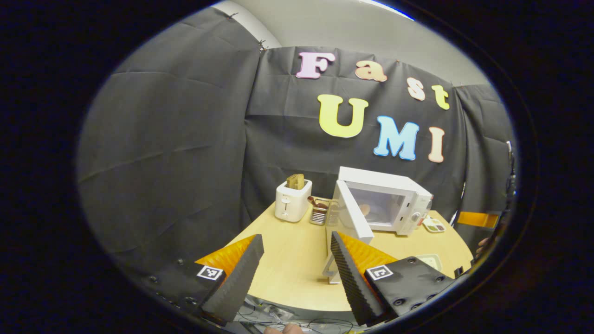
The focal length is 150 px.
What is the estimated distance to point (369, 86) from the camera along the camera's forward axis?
852 mm

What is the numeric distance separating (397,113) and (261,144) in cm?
105.0

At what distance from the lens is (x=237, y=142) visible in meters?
0.926

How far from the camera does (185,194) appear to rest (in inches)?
22.45

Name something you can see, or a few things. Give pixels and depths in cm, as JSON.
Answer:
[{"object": "utensil rack", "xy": [319, 215], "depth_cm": 64.7}, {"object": "toaster", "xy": [292, 204], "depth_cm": 62.9}]

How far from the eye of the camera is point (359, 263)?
3.07 inches

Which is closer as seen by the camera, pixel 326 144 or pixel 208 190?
pixel 208 190

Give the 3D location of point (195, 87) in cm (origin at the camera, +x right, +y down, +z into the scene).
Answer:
(-51.6, -47.0, 50.0)

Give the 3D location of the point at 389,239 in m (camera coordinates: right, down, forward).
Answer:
(0.433, 0.374, 0.521)

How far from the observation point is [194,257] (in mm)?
551

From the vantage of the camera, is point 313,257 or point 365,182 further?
point 365,182

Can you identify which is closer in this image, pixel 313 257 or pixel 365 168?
pixel 313 257

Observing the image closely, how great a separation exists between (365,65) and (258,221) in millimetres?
1455

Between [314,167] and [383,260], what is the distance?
0.930 m

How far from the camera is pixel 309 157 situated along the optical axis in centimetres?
99.5

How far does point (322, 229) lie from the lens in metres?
0.612

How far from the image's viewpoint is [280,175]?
1.031 metres

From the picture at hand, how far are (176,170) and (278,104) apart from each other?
0.813 meters
